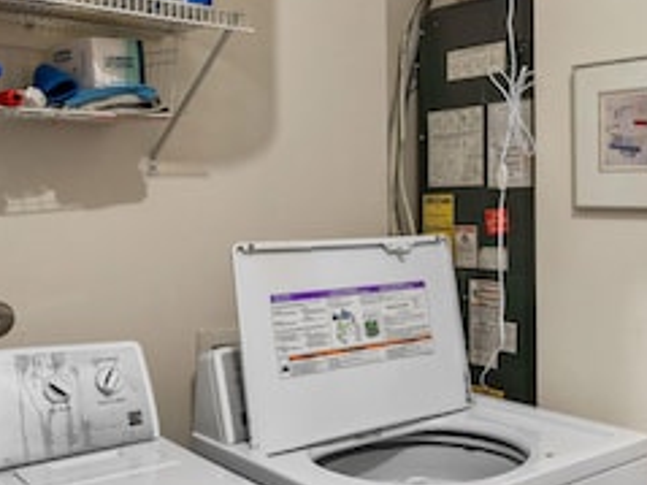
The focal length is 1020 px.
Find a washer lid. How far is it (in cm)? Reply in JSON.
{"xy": [347, 337], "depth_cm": 185.3}
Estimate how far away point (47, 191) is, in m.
1.84
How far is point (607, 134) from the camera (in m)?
1.96
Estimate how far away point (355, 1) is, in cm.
240.0
